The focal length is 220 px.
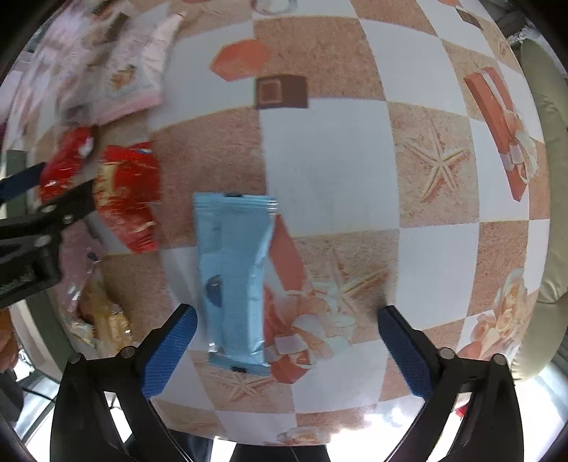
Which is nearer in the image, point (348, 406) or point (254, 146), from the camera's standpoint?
point (254, 146)

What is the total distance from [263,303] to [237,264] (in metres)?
0.026

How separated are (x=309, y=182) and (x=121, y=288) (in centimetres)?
14.0

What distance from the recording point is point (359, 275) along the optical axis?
0.356 ft

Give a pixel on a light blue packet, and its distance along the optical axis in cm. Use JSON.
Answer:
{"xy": [235, 277], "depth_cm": 10.2}

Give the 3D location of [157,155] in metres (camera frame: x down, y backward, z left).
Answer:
(-0.047, -0.098, 0.071)

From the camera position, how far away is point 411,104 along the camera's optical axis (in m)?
0.087

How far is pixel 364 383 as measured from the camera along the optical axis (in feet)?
0.406

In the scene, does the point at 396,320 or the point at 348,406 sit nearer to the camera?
the point at 396,320

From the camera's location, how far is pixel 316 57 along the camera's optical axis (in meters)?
0.084

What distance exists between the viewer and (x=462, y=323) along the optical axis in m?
0.111

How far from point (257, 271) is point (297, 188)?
0.043 meters

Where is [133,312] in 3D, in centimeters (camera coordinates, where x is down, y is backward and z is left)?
(4.9, -12.1, 10.8)

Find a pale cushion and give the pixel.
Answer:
(559, 213)

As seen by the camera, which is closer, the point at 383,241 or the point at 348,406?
the point at 383,241

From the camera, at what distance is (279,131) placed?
0.094 metres

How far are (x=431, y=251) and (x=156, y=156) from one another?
16.0cm

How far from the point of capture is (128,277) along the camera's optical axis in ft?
0.379

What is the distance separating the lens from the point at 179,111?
9.2cm
